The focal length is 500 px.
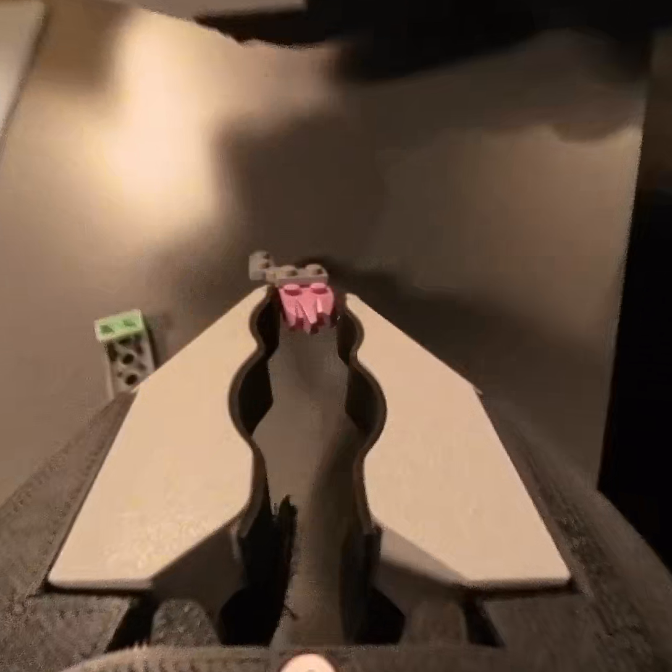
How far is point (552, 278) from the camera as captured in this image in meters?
0.188

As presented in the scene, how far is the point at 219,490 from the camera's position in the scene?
75mm

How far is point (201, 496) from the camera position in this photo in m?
0.073

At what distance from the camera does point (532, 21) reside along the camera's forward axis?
25.7cm

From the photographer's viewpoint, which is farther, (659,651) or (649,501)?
(649,501)

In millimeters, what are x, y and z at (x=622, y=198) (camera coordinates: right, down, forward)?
(113, -54, 205)

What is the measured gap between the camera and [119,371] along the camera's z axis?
6.58 inches

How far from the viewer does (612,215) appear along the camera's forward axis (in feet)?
0.659

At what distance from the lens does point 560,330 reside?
6.99 inches

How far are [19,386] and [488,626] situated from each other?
16.8 cm

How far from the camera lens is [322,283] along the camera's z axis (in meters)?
0.153

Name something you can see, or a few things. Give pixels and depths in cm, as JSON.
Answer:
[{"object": "small pink brick", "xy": [306, 311], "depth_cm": 14.5}, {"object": "thin grey plate", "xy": [286, 270], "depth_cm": 15.3}, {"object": "small green brick", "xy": [120, 324], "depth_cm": 17.0}]

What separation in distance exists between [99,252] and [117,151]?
0.181 feet

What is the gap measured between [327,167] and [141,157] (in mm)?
82

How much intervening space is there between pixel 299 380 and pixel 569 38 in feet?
0.714

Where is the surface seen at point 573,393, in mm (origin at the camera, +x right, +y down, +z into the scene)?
(77, 19, 167)
